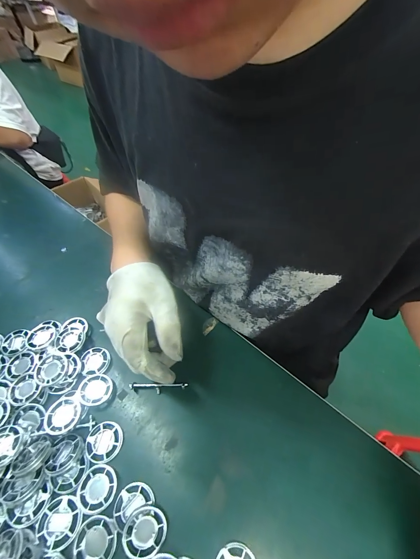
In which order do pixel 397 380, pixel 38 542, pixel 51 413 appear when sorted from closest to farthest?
1. pixel 38 542
2. pixel 51 413
3. pixel 397 380

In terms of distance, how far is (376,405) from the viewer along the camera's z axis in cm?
107.3

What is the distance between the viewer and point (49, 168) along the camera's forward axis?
0.954m

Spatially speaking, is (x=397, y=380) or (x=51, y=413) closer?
(x=51, y=413)

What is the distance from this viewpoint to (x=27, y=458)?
265 millimetres

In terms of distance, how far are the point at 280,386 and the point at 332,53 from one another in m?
0.320

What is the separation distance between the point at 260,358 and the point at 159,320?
0.158m

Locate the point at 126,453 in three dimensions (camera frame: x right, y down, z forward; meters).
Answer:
(-0.093, 0.192, 0.276)

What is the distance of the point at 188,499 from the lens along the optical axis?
251 mm

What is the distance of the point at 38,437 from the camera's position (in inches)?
11.08

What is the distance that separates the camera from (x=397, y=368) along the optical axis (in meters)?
1.119

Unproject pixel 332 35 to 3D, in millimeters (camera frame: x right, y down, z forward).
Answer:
(63, -126, 129)

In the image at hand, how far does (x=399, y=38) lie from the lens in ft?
0.412

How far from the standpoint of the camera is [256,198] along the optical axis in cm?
20.3

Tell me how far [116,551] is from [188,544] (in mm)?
66

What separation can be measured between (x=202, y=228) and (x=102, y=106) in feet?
0.568

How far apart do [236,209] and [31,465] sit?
1.072 ft

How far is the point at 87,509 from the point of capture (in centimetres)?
24.5

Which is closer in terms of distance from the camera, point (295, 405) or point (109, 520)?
point (109, 520)

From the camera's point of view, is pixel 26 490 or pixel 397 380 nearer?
pixel 26 490

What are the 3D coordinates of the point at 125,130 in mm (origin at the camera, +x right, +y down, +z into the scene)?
(-87, -153, 256)

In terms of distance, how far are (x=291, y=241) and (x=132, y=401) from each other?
266 mm

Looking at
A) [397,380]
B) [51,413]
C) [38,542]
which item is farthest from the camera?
[397,380]
